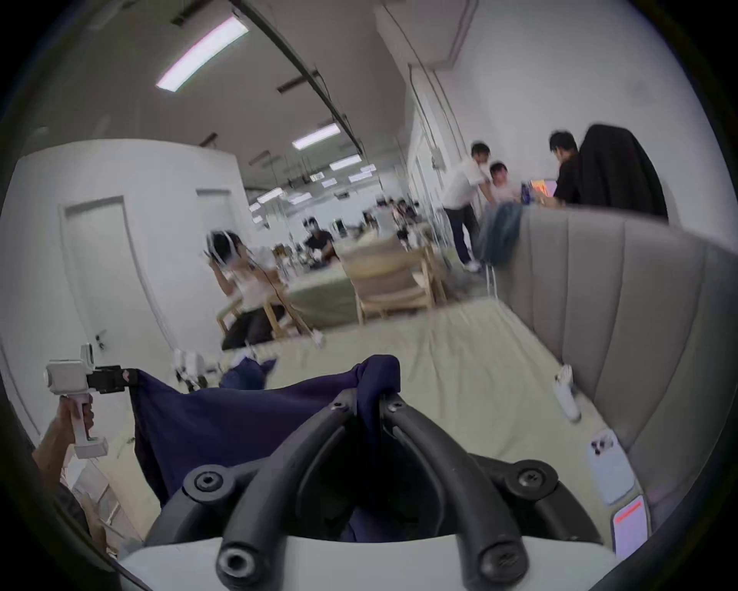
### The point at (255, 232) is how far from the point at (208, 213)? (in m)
About 1.065 m.

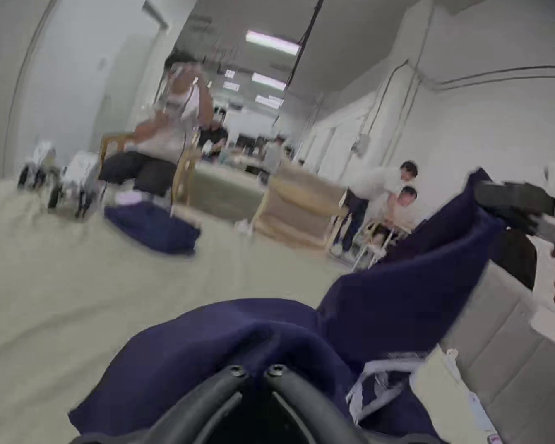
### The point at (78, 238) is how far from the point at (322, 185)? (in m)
About 1.152 m.

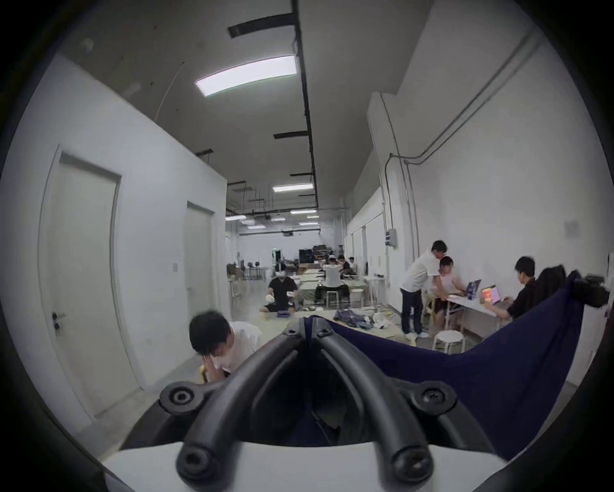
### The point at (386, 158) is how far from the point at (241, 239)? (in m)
About 6.876 m.

